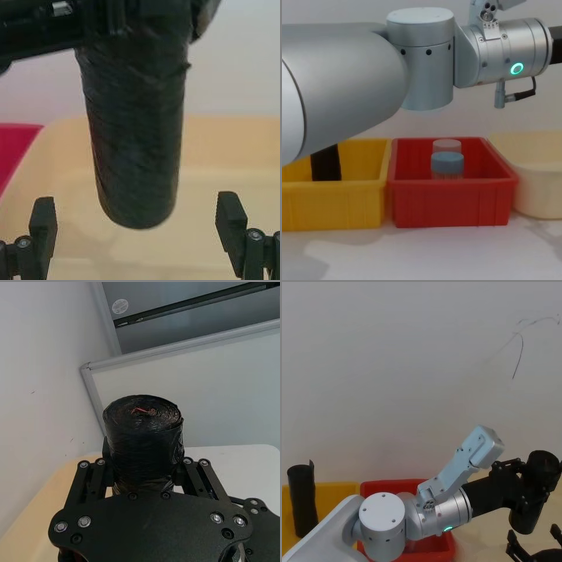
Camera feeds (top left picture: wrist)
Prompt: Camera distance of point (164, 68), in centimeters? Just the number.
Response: 14.9

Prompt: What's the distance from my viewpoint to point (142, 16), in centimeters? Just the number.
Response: 13.3

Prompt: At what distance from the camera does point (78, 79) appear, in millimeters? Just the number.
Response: 510

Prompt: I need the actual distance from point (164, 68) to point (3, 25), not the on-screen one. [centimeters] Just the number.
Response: 6.3

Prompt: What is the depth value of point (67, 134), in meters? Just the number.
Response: 0.470

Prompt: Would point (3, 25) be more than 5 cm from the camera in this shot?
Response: yes

